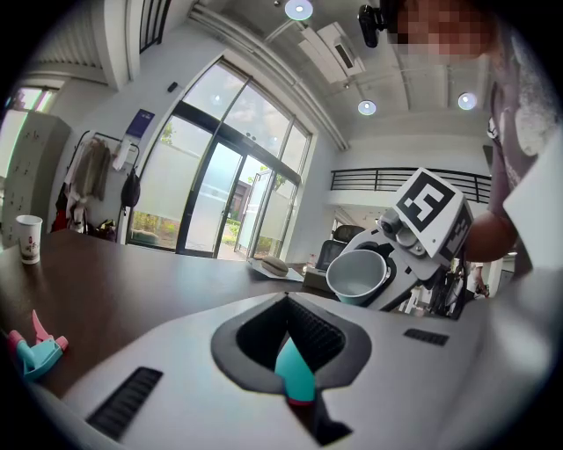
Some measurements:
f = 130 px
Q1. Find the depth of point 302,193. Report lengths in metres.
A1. 3.61

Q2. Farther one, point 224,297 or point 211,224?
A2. point 211,224

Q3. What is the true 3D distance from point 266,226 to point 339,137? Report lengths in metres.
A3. 3.89

